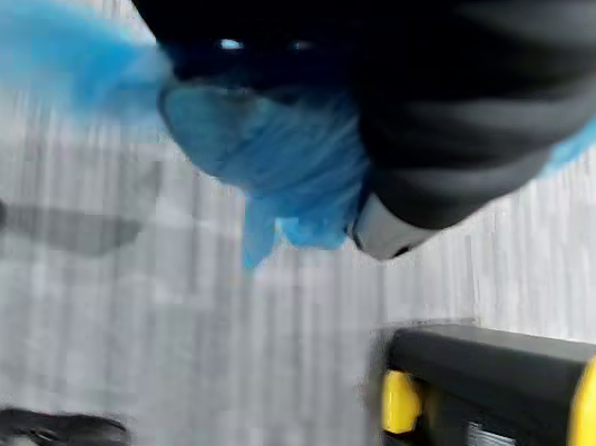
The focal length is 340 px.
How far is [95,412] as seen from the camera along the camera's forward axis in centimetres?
53.9

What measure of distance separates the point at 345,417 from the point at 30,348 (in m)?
0.573

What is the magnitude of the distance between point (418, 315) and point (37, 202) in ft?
2.585

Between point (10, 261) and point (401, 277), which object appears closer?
point (10, 261)

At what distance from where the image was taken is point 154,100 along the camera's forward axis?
0.080 m

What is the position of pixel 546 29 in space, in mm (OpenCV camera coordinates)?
(31, -24, 41)

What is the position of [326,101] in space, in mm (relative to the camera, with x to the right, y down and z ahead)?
(7, -27, 74)

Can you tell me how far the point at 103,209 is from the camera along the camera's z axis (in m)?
0.565

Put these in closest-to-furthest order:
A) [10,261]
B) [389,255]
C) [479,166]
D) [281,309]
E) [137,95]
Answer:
[479,166], [137,95], [389,255], [10,261], [281,309]

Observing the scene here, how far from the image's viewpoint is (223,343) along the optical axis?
24.14 inches

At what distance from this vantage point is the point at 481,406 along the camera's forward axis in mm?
521

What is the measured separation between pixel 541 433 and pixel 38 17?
2.019 ft

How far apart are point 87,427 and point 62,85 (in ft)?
1.983

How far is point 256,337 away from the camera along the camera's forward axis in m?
0.636

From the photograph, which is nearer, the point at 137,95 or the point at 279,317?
the point at 137,95

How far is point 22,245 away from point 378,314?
2.166ft

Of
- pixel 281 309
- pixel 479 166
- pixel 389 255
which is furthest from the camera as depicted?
pixel 281 309

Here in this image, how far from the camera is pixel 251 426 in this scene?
62.2 cm

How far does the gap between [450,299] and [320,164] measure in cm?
89.7

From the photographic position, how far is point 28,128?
0.537m

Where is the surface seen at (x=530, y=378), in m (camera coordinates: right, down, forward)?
(0.325, 0.217, 0.459)

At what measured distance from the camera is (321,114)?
0.077 m

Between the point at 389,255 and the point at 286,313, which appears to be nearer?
the point at 389,255
